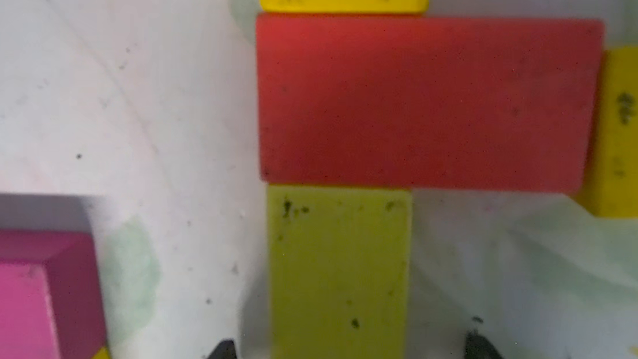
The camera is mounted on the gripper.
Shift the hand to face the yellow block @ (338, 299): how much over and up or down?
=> 0.1 cm to the left / 2.3 cm up
